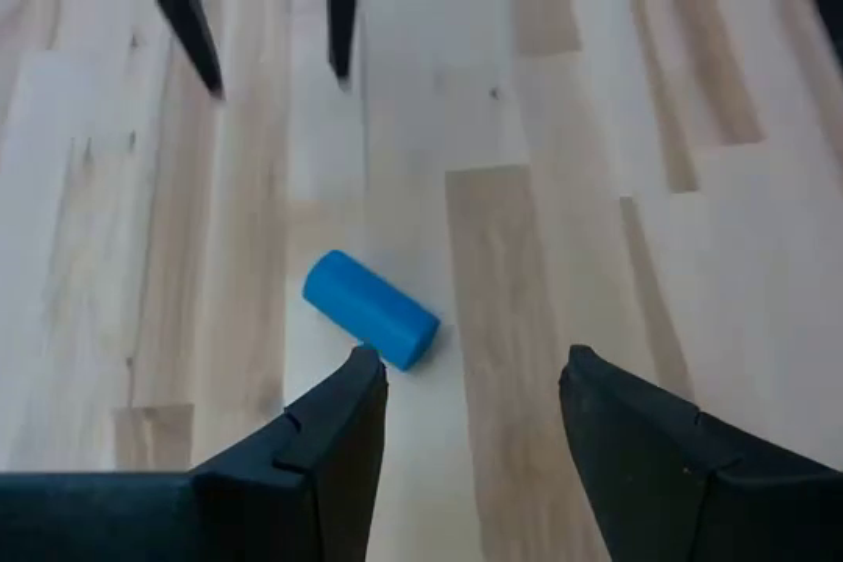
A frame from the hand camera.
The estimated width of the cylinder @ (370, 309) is 2.9 centimetres.
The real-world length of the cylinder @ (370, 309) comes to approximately 6.5 centimetres.
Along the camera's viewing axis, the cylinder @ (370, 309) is 22.5 centimetres out.
